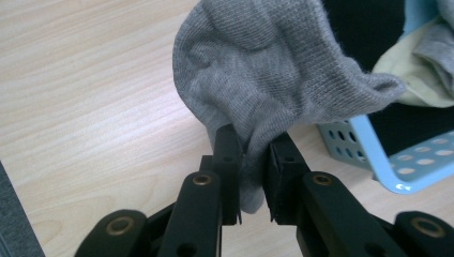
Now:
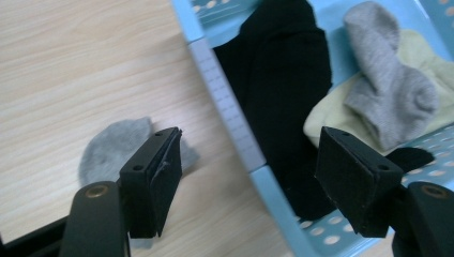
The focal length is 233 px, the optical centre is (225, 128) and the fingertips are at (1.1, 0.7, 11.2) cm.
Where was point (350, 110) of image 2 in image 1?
[420, 60]
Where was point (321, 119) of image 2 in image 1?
[389, 68]
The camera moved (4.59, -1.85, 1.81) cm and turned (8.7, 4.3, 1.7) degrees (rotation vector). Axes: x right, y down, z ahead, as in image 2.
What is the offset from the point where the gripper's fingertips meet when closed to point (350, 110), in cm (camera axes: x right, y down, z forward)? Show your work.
Match in image 1: (420, 60)
Lens distortion: small
Corrected for the turn = (420, 60) rotated by (-8.7, -4.3, -1.7) degrees = (385, 95)
Shift in x = 385 − 350 = 35 px
Pixels from centre = 385 − 225 = 160 px
Depth = (focal length × move right − pixels from centre × move ahead) ÷ shift = (233 × 4.59 − 160 × 1.81) ÷ 35 = (1069.47 − 289.6) ÷ 35 = 779.87 ÷ 35 = 22.3 cm
Right of the camera = (x − centre x) × depth ÷ focal length = (350 − 225) × 22.3 ÷ 233 = 12.0 cm
Down from the camera = (y − centre y) × depth ÷ focal length = (110 − 128) × 22.3 ÷ 233 = -1.7 cm
From the fingertips = (right, down, depth) − fingertips = (12.0, -1.7, 22.3) − (1.1, 0.7, 11.2) = (10.9, -2.4, 11.1) cm
Between the fingers? no
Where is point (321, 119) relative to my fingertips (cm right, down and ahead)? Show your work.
Match in image 1: (389, 68)
Lens distortion: small
Corrected for the turn = (389, 68) rotated by (-8.7, -4.3, -1.7) degrees = (359, 102)
Shift in x = 359 − 321 = 38 px
Pixels from centre = 359 − 225 = 134 px
Depth = (focal length × move right − pixels from centre × move ahead) ÷ shift = (233 × 4.59 − 134 × 1.81) ÷ 38 = (1069.47 − 242.54) ÷ 38 = 826.93 ÷ 38 = 21.8 cm
Right of the camera = (x − centre x) × depth ÷ focal length = (321 − 225) × 21.8 ÷ 233 = 9.0 cm
Down from the camera = (y − centre y) × depth ÷ focal length = (119 − 128) × 21.8 ÷ 233 = -0.8 cm
From the fingertips = (right, down, depth) − fingertips = (9.0, -0.8, 21.8) − (1.1, 0.7, 11.2) = (7.9, -1.5, 10.6) cm
Between the fingers? no
